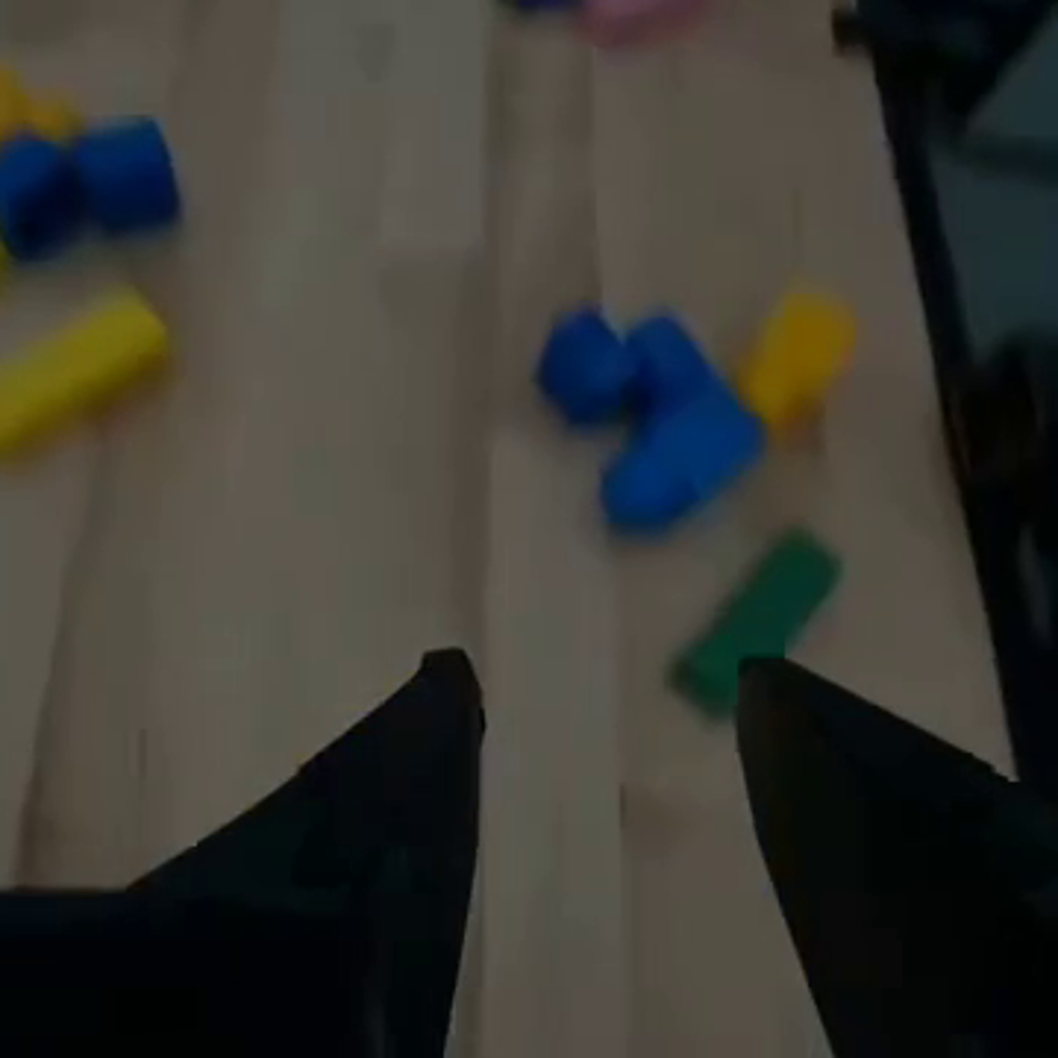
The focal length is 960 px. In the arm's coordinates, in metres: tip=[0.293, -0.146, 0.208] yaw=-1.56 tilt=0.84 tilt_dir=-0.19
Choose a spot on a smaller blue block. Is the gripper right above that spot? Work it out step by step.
Smaller blue block: at (589, 365)
Going straight down, the gripper lands at: (424, 900)
Offset right in the picture ~ 0.046 m
Offset up in the picture ~ 0.179 m
Picture right, in the arm's axes = (cos(yaw), sin(yaw)) = (cos(-1.56), sin(-1.56)) = (0.011, -1.000)
Picture up, in the arm's axes = (-sin(yaw), cos(yaw)) = (1.000, 0.011)
Move = offset right * picture right + offset up * picture up = 0.046 * (0.011, -1.000) + 0.179 * (1.000, 0.011) = (0.180, -0.044) m
New position = tip + move = (0.293, -0.146) + (0.180, -0.044) = (0.473, -0.190) m
Distance to move = sqrt(0.180**2 + (-0.044)**2) = 0.185 m
Lined up (within 0.02 m)? 0.185 >= 0.02, so no
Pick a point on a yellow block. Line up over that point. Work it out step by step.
Yellow block: at (45, 386)
Going straight down, the gripper lands at: (424, 900)
Offset right in the picture ~ -0.138 m
Offset up in the picture ~ 0.159 m
Picture right, in the arm's axes = (cos(yaw), sin(yaw)) = (cos(-1.56), sin(-1.56)) = (0.011, -1.000)
Picture up, in the arm's axes = (-sin(yaw), cos(yaw)) = (1.000, 0.011)
Move = offset right * picture right + offset up * picture up = -0.138 * (0.011, -1.000) + 0.159 * (1.000, 0.011) = (0.157, 0.140) m
New position = tip + move = (0.293, -0.146) + (0.157, 0.140) = (0.450, -0.006) m
Distance to move = sqrt(0.157**2 + 0.140**2) = 0.210 m
Lined up already (within 0.02 m)? 0.210 >= 0.02, so no
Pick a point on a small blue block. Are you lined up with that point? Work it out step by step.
Small blue block: at (124, 163)
Going straight down, the gripper lands at: (424, 900)
Offset right in the picture ~ -0.124 m
Offset up in the picture ~ 0.243 m
Picture right, in the arm's axes = (cos(yaw), sin(yaw)) = (cos(-1.56), sin(-1.56)) = (0.011, -1.000)
Picture up, in the arm's axes = (-sin(yaw), cos(yaw)) = (1.000, 0.011)
Move = offset right * picture right + offset up * picture up = -0.124 * (0.011, -1.000) + 0.243 * (1.000, 0.011) = (0.242, 0.127) m
New position = tip + move = (0.293, -0.146) + (0.242, 0.127) = (0.535, -0.019) m
Distance to move = sqrt(0.242**2 + 0.127**2) = 0.273 m
Lined up (within 0.02 m)? 0.273 >= 0.02, so no
